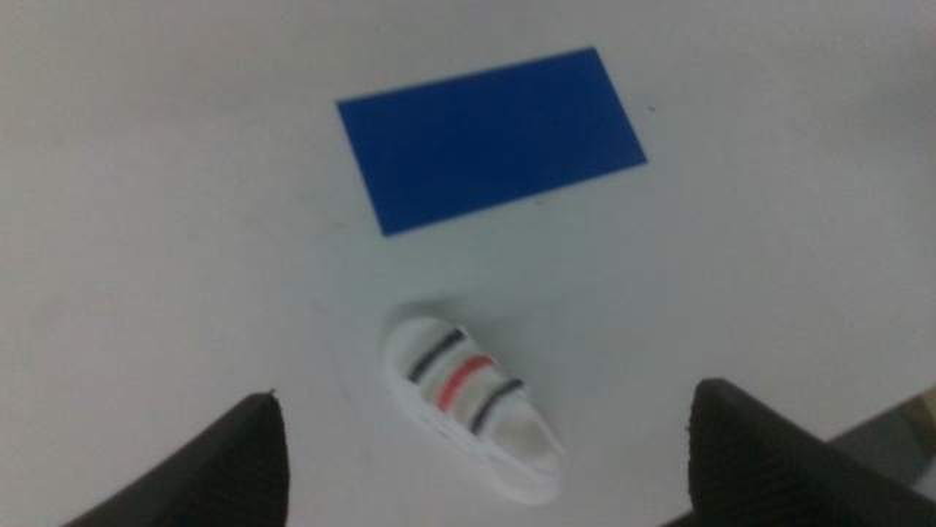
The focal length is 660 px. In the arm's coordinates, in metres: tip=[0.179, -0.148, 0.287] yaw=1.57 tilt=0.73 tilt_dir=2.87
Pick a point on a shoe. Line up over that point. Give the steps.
Shoe: at (471, 403)
Going straight down, the gripper lands at: (376, 468)
Error right in the picture ~ 0.046 m
Error up in the picture ~ 0.030 m
Picture right, in the arm's axes = (cos(yaw), sin(yaw)) = (cos(1.57), sin(1.57)) = (0.001, 1.000)
Picture up, in the arm's axes = (-sin(yaw), cos(yaw)) = (-1.000, 0.001)
Move = error right * picture right + error up * picture up = 0.046 * (0.001, 1.000) + 0.030 * (-1.000, 0.001) = (-0.030, 0.046) m
Target = tip + move = (0.179, -0.148) + (-0.030, 0.046) = (0.149, -0.102) m
Distance to move = sqrt((-0.030)**2 + 0.046**2) = 0.055 m
Lined up before the move (within 0.02 m)? 0.055 >= 0.02, so no
